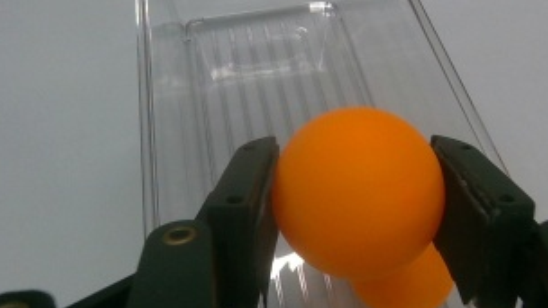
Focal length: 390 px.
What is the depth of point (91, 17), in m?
0.235
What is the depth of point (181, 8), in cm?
23.2
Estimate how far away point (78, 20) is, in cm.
23.3
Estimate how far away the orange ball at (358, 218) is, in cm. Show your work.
Real size ≈ 3.4 cm
Opposite edges: (358, 108), (358, 278)
Size in pixels = 278 - 108 = 170 px
Distance = focal length * real size / size in pixels = 390 * 3.4 / 170 = 7.8 cm
